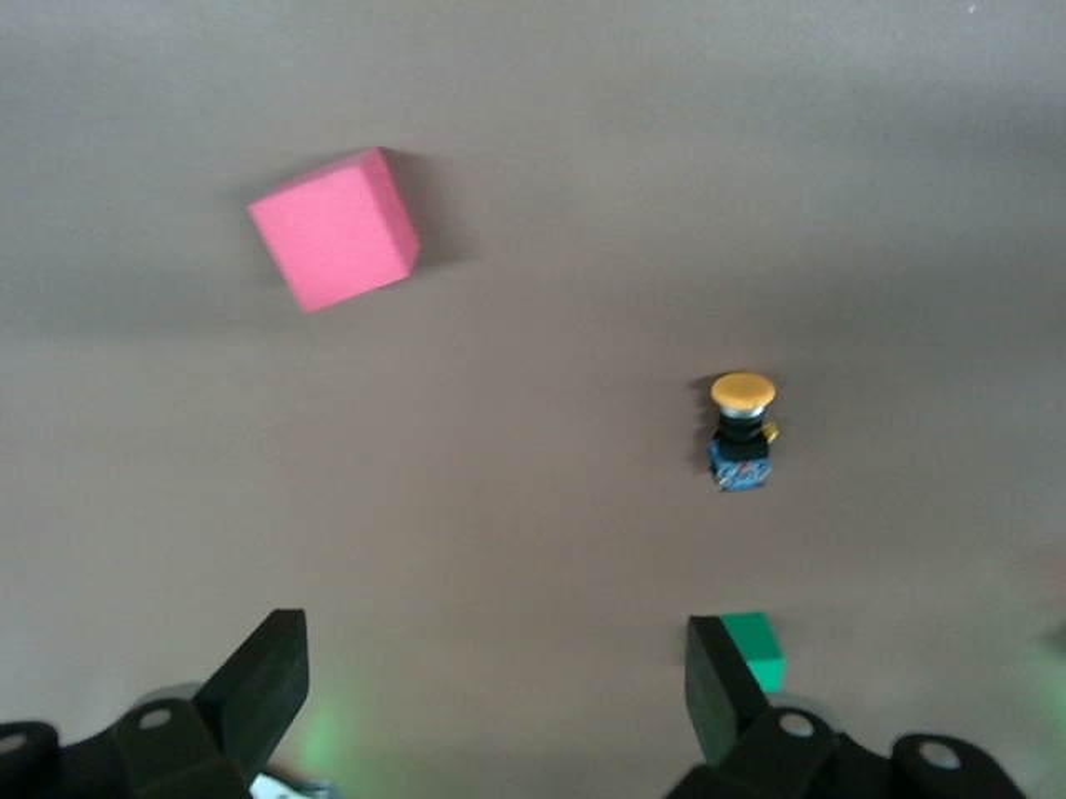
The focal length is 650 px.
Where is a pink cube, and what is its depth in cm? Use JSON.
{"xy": [338, 233], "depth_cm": 31.7}
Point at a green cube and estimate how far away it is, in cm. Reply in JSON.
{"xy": [750, 628], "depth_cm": 53.9}
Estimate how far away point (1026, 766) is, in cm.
69.0
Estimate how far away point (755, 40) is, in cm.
33.7
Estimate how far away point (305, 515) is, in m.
0.477
